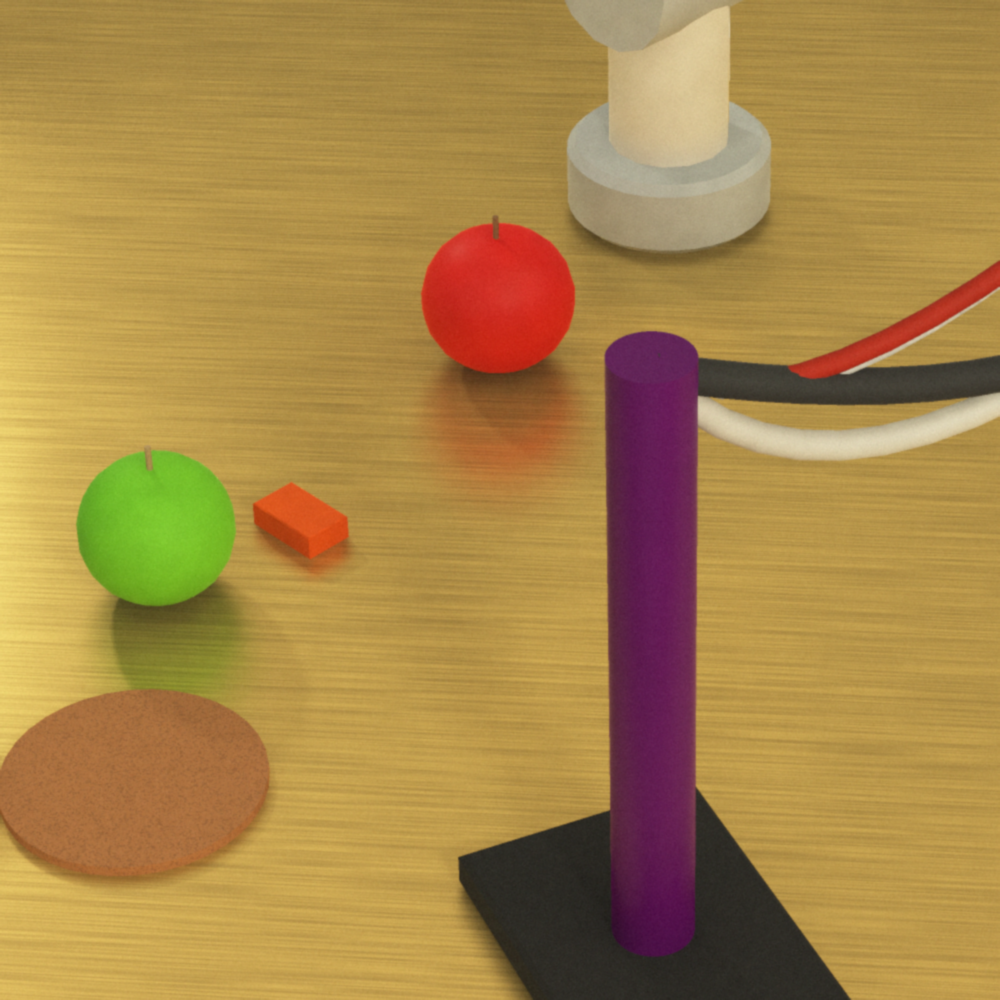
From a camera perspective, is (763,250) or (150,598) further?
(763,250)

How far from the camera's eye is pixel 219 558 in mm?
1321

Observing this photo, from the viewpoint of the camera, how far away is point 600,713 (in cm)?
128.1

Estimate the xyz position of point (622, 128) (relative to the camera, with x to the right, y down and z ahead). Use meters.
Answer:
(0.054, -0.162, 1.524)

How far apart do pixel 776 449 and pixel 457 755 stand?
0.25 m

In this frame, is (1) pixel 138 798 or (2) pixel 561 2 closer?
(1) pixel 138 798

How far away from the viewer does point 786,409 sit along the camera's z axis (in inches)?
56.45

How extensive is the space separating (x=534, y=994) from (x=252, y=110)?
0.61m

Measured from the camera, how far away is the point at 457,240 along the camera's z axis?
144.2 centimetres

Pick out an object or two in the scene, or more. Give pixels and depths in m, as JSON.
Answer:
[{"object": "block", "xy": [300, 520], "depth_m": 1.364}]

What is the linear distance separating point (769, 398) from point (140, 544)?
1.102 ft

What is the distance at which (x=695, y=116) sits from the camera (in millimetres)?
1511

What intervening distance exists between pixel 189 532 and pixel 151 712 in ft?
0.23

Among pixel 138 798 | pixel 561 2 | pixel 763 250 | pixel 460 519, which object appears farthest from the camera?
pixel 561 2

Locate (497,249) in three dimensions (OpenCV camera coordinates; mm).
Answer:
(-1, -103, 1430)

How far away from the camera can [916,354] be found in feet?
4.80

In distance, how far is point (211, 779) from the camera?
1.25 meters

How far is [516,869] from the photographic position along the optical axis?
119.2cm
